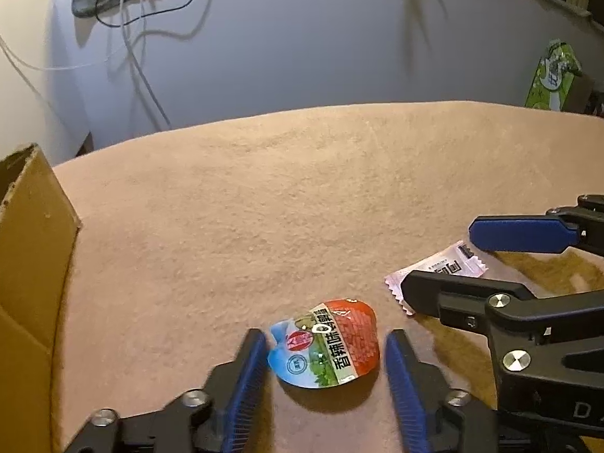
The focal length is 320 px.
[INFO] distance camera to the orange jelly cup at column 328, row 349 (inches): 4.1
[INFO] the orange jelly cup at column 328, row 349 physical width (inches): 1.6
